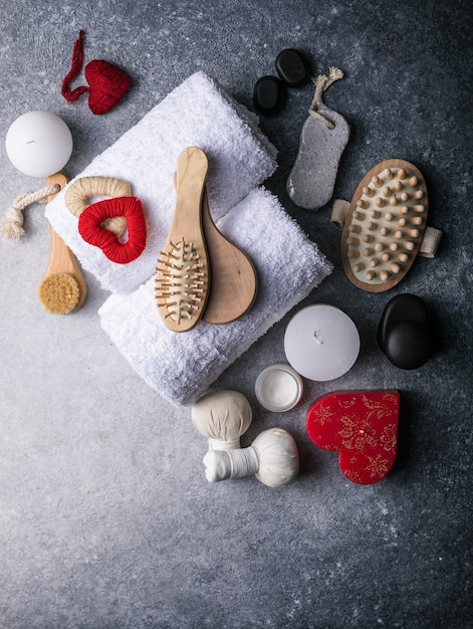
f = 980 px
More than 14 cm wide: is that true of the red heart ornament at [358, 431]? Format: JSON
Answer:
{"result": false}
Width of the white terry towel at [225, 341] please. Answer in cm. Format: JSON
Answer:
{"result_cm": 11.1}
How long is the round wooden bristle brush at [61, 270] physically, in cm? Format: JSON
Answer:
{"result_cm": 14.0}
What's the camera depth reading for the wooden spoon-shaped brush at [185, 249], in cm? Format: JSON
Answer:
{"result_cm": 89.4}
Which thing is bigger actually, the white terry towel at [225, 341] or the wooden spoon-shaped brush at [185, 249]? Format: JSON
Answer:
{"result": "white terry towel"}
Judging from the image, how far is the wooden spoon-shaped brush at [185, 249] from the white terry towel at [225, 341], in cm? Format: JSON
Answer:
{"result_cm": 9.9}
